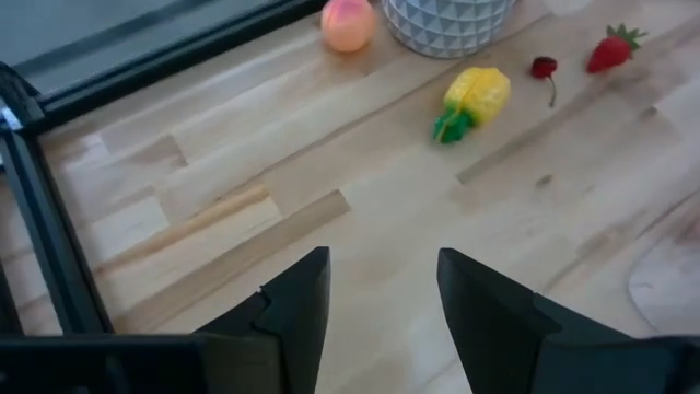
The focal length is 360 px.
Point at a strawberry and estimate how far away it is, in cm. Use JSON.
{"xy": [614, 50], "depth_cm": 34.4}
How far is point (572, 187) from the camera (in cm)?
31.9
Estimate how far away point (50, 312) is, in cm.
26.7
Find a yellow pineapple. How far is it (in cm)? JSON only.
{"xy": [477, 94], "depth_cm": 30.1}
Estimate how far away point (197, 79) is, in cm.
34.4
